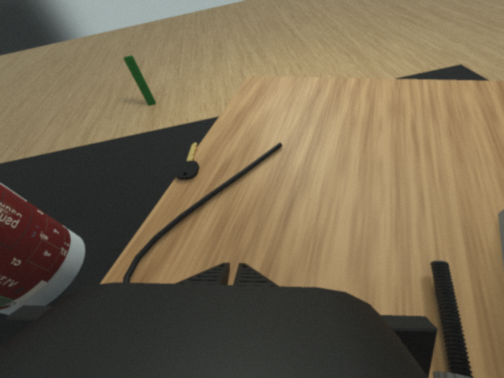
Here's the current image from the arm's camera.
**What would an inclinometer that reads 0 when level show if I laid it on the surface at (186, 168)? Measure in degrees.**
0 deg

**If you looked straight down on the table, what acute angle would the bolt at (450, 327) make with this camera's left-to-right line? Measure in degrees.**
74 deg

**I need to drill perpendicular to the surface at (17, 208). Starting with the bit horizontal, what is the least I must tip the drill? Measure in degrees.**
0 deg

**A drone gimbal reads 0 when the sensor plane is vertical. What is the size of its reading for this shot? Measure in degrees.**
50 deg

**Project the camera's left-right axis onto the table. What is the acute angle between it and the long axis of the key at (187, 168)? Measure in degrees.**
86 deg

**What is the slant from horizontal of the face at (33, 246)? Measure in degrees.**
90 deg

